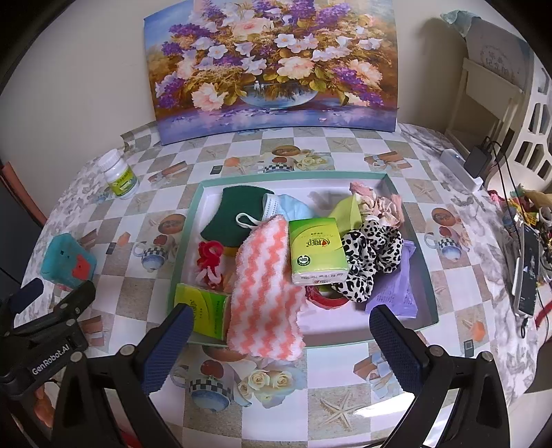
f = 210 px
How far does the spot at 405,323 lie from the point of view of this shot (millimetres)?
199 mm

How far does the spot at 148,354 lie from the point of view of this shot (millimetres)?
59 mm

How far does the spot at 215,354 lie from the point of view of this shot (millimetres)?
201 mm

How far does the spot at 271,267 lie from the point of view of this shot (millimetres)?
183 mm

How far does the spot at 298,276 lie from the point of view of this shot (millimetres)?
170 mm

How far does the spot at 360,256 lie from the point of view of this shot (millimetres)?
205 mm

